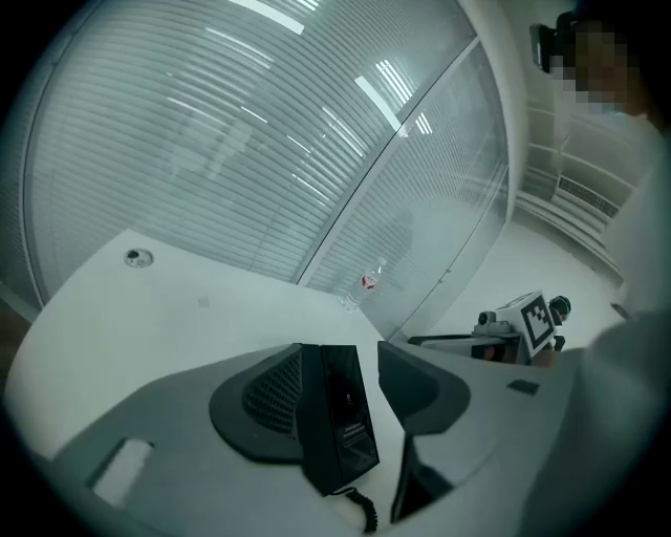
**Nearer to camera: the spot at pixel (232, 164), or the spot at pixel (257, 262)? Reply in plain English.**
The spot at pixel (232, 164) is closer.

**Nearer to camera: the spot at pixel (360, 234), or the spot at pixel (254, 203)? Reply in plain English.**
The spot at pixel (254, 203) is closer.

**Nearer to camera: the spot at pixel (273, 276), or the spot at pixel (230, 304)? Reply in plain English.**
The spot at pixel (230, 304) is closer.

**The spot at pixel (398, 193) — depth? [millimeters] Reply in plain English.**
Depth: 570 mm.

